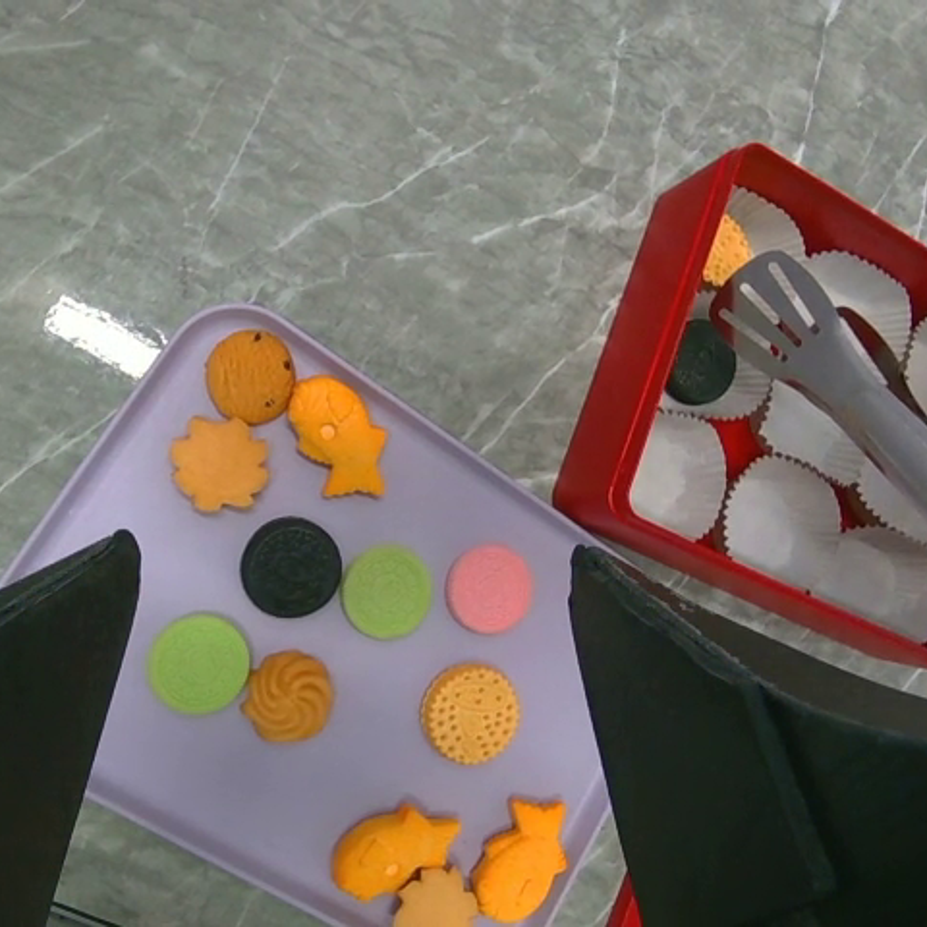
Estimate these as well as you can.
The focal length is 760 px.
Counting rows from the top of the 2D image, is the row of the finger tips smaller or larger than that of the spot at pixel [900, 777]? The row number is smaller for the finger tips.
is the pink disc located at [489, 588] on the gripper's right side yes
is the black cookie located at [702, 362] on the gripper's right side yes
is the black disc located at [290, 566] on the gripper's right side no
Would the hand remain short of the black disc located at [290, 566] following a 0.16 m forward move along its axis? no
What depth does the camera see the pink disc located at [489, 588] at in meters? That's 0.375 m.
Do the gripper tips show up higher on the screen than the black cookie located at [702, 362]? No.
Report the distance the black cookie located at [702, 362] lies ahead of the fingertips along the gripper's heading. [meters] 0.221 m ahead.
